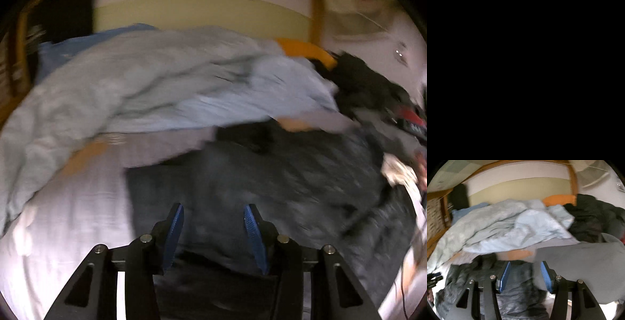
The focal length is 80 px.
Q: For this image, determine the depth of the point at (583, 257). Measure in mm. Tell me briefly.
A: Roughly 146 millimeters from the viewpoint.
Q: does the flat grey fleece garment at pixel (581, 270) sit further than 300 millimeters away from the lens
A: No.
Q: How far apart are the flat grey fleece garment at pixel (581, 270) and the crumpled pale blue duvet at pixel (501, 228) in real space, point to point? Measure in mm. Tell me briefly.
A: I get 569 millimeters.
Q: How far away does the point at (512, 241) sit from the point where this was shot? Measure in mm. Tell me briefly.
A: The camera is 438 millimeters from the point at (512, 241).
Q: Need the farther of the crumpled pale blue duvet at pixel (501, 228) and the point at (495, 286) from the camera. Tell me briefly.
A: The crumpled pale blue duvet at pixel (501, 228) is deeper.
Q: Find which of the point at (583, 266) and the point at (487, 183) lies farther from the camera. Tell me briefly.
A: The point at (487, 183), I'd say.
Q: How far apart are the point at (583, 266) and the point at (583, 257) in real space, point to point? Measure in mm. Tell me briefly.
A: Around 26 millimeters.
